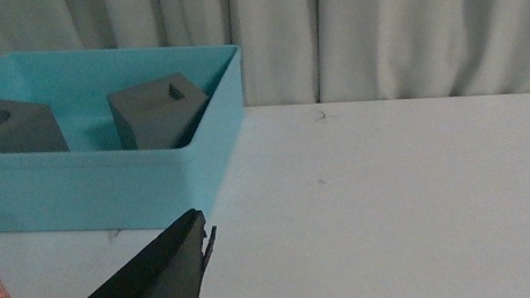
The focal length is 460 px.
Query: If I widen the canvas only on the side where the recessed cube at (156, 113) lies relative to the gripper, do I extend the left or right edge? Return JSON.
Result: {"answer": "left"}
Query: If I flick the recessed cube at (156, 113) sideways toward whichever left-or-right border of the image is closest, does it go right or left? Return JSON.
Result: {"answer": "left"}
